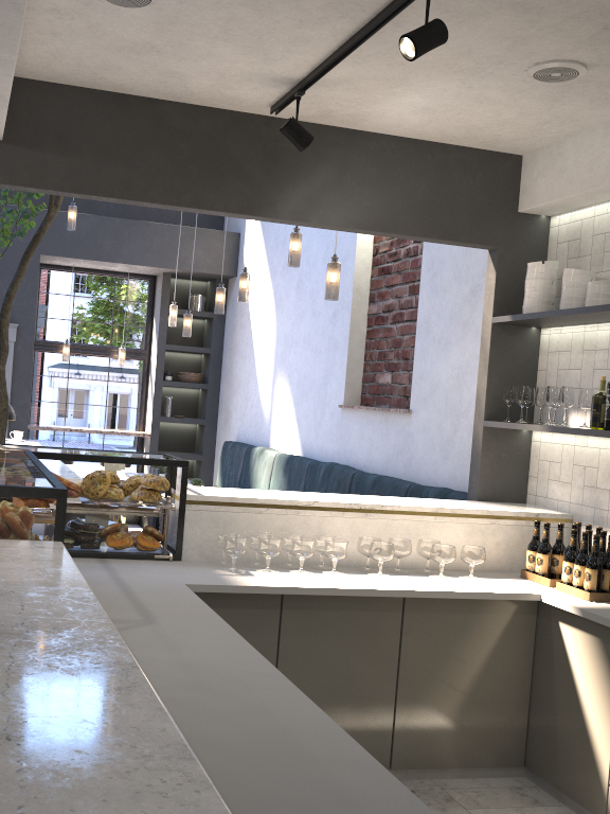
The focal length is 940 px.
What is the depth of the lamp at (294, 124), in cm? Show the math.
Opposite edges: (295, 97), (310, 144)
Real size: about 22.0 cm
Size in the image = sqrt((310 - 295)^2 + (144 - 97)^2) = 49 px
Distance from the camera = focal length * real size / size in the image = 940 * 22.0 / 49 = 422.0 cm
